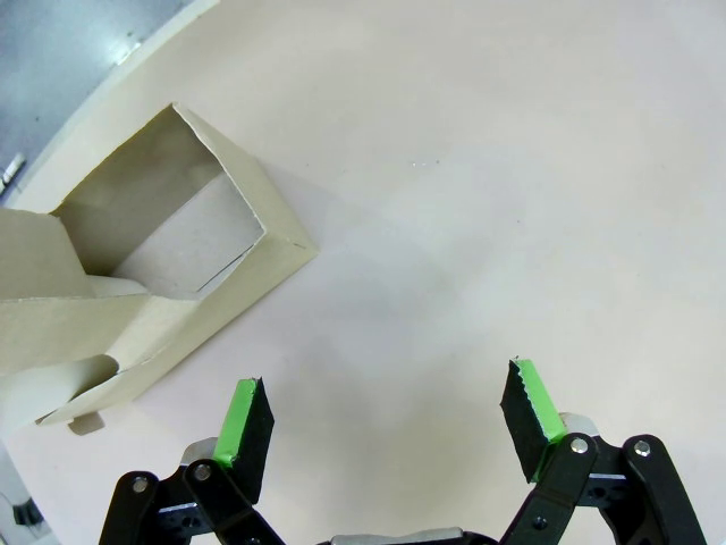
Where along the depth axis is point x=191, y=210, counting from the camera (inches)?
It's about 10.2 in away.
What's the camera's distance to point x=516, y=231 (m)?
0.230 m, roughly.
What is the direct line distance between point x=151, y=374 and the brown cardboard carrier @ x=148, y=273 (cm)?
Around 7.3 cm, point to point.
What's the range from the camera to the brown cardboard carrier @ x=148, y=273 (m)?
I'd estimate 0.261 m.
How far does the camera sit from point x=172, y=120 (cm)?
It's roughly 17.8 cm from the lens.
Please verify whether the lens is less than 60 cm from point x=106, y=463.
Yes.
